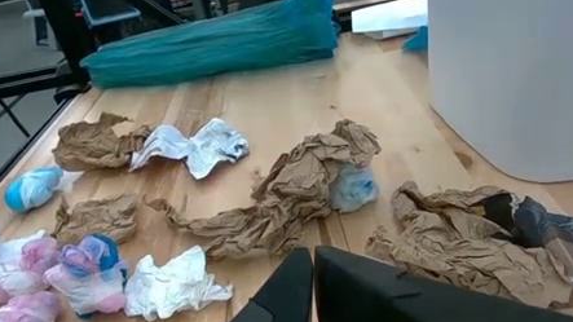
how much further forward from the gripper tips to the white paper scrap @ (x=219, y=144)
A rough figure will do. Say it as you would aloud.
Three hundred thirty-four millimetres.
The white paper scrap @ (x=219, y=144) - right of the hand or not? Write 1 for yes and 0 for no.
0
